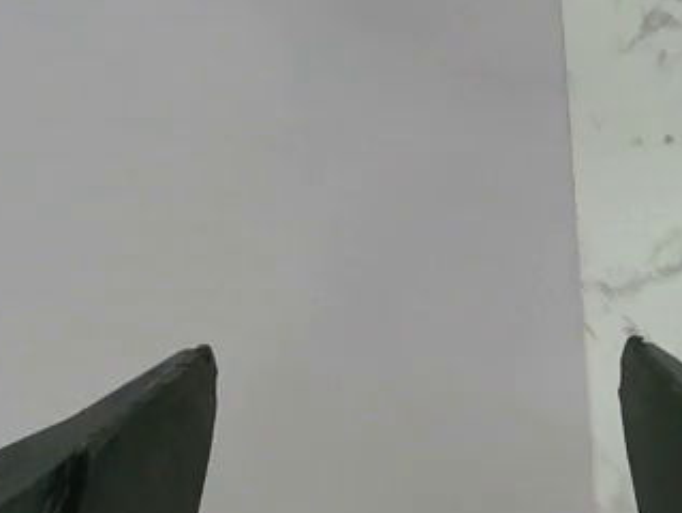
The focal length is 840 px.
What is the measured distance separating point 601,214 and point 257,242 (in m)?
0.232

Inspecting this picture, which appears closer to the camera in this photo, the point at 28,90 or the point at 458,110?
the point at 28,90

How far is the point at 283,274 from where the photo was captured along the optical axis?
0.488 m

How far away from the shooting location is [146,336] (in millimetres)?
458

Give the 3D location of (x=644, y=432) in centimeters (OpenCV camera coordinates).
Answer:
(4.8, 2.8, 12.8)

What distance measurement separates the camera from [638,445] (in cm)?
13.3

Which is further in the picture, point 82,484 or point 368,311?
point 368,311

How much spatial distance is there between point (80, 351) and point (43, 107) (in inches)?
4.87

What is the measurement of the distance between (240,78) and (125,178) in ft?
0.270

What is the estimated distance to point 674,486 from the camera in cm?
11.2

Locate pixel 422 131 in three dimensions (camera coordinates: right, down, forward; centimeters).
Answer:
(5.1, -7.7, 51.6)

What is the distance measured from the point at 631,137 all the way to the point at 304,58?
20.8 cm

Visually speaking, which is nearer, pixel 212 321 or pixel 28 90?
pixel 28 90

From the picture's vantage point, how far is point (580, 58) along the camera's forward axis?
53.9 cm

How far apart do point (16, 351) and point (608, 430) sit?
0.391m

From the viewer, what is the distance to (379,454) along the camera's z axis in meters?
0.533

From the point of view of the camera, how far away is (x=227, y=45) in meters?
0.457

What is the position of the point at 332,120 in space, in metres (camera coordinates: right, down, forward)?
(-0.004, -0.079, 0.490)

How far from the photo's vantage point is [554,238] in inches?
22.56

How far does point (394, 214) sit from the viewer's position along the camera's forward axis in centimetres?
51.5

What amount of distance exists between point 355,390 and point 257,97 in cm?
18.6

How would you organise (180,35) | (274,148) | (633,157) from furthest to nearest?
1. (633,157)
2. (274,148)
3. (180,35)

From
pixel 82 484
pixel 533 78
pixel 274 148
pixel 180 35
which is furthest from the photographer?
pixel 533 78
